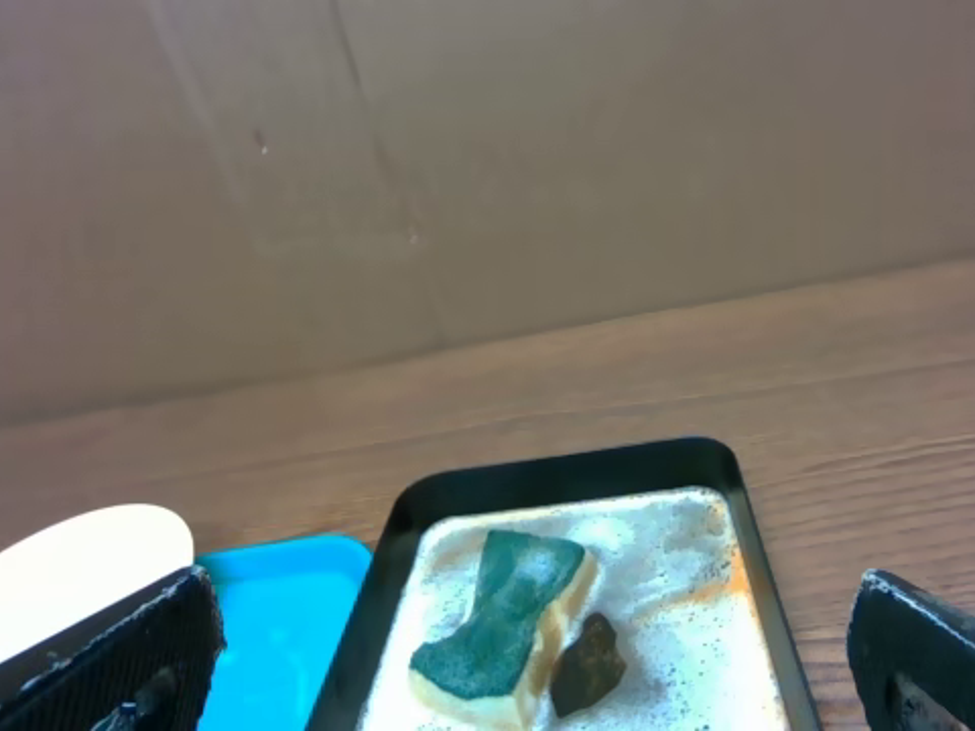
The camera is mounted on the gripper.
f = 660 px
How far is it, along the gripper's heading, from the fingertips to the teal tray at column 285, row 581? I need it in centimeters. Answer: Roughly 22.6cm.
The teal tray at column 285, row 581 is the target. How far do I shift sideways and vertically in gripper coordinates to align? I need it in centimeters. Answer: You'd move 14.6cm left and 20.8cm down.
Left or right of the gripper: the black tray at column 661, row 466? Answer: Should be right.
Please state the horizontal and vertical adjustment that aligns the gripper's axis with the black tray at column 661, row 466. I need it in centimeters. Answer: Shift 7.1cm right and 13.3cm down.
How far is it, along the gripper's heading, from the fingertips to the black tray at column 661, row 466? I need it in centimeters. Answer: 23.8cm from the fingertips.
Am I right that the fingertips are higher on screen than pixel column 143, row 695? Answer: Yes.
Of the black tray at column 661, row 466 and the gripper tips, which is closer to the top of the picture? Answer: The black tray at column 661, row 466 is nearer the top of the picture than the gripper tips.
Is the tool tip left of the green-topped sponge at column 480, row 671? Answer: No
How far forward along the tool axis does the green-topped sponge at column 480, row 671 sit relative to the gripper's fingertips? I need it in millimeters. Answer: Estimated 118mm.
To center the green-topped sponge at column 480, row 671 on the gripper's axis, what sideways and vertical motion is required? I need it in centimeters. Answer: The gripper should go 2.1cm left and 15.3cm down.
